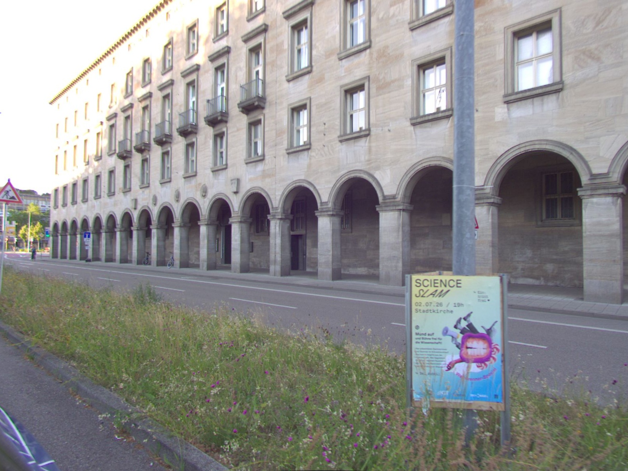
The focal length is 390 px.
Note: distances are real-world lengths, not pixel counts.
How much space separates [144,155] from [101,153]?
10053mm

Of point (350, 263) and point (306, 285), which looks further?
point (350, 263)

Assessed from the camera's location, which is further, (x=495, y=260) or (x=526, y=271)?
(x=526, y=271)

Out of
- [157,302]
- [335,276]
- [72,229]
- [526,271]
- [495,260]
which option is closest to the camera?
[157,302]

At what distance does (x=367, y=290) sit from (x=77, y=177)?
41.8m

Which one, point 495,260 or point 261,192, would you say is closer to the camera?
point 495,260

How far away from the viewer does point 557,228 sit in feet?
49.4

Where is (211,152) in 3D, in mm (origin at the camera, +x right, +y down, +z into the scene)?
(-6677, -5273, 25802)

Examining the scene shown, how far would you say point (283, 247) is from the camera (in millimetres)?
21114

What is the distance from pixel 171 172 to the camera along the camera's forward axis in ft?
97.2

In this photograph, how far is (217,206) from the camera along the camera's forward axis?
26058 mm

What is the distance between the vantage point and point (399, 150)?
16.0 metres

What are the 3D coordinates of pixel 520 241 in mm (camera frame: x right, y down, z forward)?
(8556, 238, 15963)

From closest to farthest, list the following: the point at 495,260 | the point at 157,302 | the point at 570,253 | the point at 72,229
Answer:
1. the point at 157,302
2. the point at 495,260
3. the point at 570,253
4. the point at 72,229

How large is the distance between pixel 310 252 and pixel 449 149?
1177cm

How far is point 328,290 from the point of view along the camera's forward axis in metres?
16.2

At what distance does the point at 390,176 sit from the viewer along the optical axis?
16.4 m

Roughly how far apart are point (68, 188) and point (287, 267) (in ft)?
125

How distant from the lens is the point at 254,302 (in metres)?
11.9

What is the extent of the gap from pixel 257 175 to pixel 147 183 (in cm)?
1418

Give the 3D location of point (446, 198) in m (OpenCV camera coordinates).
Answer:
(6.23, -1.70, 18.20)

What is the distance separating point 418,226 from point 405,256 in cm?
371

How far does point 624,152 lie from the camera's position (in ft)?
35.9
